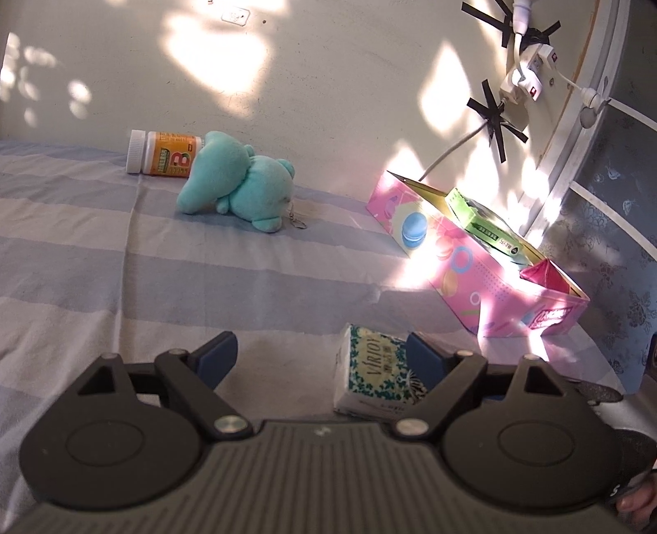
For the log: distance between the spot at pixel (241,350) and the spot at pixel (109,102), in centimeters?
38.3
What is the distance between the spot at pixel (310,339) and the spot at pixel (213,102), measured point to point, in centimeters?
34.4
What's the length of the vector from the spot at pixel (219,52) to the spot at pixel (114,216), in centimeters?
25.9
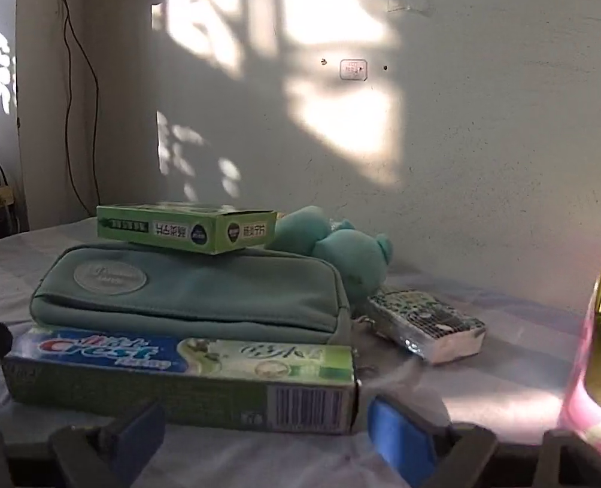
For the log: distance between the spot at pixel (443,84) and the spot at pixel (394,261), in centimeters?
20.9
What is the distance between the spot at pixel (111,448) and the spot at pixel (424,114), measured point to point, in centimeters?
44.6
What's the length of the vector from the spot at pixel (472,287) to the spot at pixel (546,379), in centimeters?
18.6
